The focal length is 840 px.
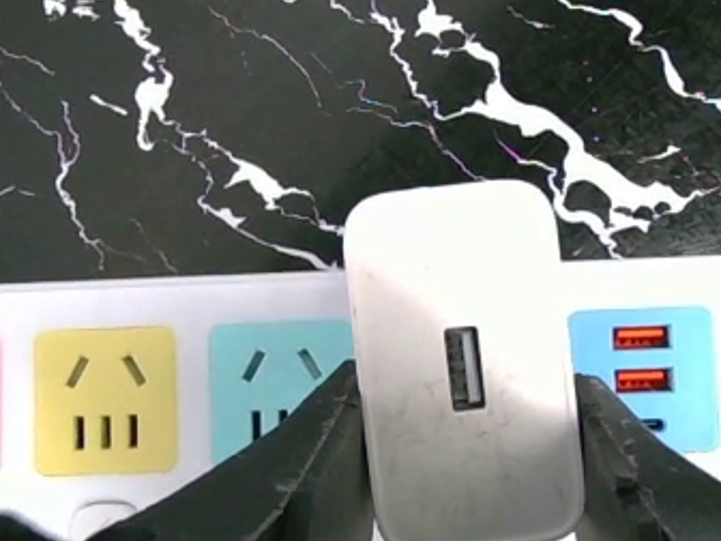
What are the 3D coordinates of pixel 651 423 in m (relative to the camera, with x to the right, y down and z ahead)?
(0.067, 0.035, 0.185)

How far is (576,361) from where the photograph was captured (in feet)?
0.616

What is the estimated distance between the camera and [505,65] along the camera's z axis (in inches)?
9.00

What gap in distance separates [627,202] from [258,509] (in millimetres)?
161

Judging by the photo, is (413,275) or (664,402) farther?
(664,402)

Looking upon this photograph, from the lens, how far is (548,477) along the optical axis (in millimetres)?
119

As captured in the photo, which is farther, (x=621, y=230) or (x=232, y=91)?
(x=232, y=91)

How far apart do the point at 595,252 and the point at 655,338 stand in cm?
3.9

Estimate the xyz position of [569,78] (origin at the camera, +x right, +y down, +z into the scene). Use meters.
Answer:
(0.057, -0.053, 0.225)

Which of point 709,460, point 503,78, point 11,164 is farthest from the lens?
point 11,164

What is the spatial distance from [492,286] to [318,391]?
0.112ft

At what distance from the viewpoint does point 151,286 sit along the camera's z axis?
207mm

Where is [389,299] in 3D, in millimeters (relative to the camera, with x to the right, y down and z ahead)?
(4, 4, 120)

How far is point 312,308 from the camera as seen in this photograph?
200mm

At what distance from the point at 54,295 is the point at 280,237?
5.7 cm

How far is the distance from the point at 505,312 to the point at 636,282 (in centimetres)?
8.3

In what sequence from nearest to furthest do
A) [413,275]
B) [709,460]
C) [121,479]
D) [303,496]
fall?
[303,496], [413,275], [709,460], [121,479]

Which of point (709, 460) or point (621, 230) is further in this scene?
point (621, 230)

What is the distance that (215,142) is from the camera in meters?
0.240

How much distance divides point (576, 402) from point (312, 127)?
0.131m

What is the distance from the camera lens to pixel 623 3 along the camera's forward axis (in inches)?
8.85

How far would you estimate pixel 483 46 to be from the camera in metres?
0.230

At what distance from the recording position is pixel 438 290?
0.389 feet
